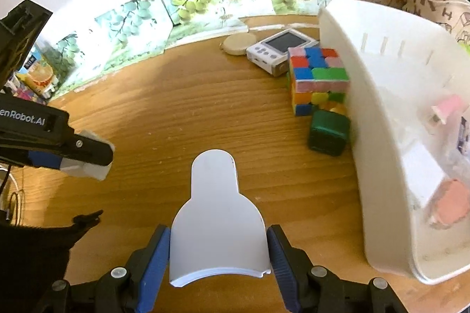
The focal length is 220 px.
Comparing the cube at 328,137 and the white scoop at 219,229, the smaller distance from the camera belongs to the white scoop.
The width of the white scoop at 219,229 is 46 millimeters.
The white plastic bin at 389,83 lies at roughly 207 millimeters from the camera.
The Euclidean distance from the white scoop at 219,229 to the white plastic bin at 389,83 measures 291 millimeters.
